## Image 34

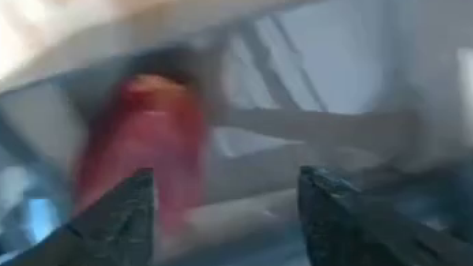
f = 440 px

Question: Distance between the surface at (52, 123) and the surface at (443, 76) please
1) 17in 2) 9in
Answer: 2

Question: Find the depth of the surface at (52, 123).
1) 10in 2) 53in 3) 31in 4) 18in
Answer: 1

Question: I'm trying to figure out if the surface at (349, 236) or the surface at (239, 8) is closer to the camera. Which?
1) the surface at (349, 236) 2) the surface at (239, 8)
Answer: 1

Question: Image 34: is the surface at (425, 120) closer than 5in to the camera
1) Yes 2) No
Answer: 2

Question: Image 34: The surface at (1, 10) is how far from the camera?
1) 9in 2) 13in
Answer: 1

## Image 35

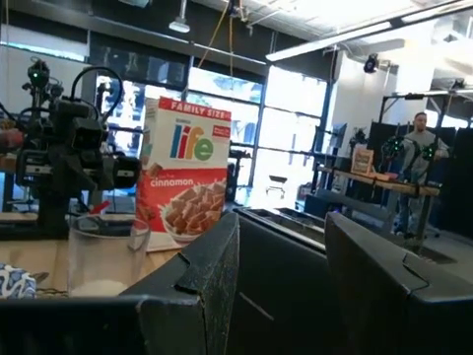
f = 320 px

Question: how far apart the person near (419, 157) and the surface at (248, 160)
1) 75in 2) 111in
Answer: 2

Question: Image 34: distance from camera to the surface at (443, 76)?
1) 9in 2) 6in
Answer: 1

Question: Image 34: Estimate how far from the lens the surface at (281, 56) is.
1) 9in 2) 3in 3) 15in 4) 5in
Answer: 1

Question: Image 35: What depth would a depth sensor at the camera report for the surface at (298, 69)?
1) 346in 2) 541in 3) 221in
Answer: 3

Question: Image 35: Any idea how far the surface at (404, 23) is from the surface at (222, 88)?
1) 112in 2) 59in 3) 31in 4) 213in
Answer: 1

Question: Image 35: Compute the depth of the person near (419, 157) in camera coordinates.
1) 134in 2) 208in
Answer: 1

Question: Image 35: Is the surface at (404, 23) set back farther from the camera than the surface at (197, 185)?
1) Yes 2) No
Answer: 1

